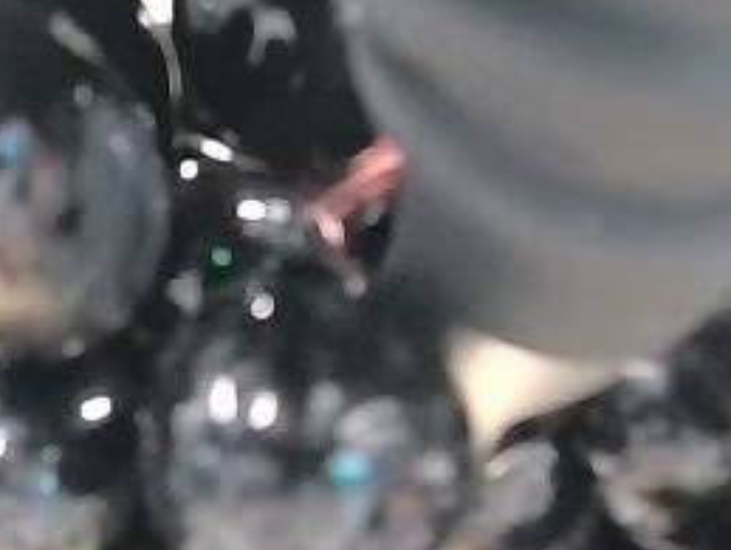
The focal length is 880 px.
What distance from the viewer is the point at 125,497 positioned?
6.4 cm

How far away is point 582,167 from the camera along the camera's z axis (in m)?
0.06

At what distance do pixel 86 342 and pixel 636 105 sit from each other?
0.128 feet

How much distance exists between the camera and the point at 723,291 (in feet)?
0.21

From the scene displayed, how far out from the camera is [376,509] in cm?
5.9

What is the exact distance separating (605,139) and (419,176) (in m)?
0.01

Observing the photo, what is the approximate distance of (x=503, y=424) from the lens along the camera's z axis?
75 millimetres

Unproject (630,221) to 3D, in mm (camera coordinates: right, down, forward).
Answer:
(15, -3, 59)

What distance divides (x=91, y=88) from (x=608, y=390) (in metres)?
0.06

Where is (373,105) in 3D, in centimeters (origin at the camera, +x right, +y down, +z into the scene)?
(0.0, -1.0, 5.7)

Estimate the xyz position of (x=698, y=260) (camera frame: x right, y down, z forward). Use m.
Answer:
(0.020, 0.000, 0.061)

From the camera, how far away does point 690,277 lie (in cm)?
6.2

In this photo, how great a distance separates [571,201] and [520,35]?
12mm

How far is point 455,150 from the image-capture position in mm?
57

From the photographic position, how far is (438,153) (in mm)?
57

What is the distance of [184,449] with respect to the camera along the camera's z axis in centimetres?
5.9
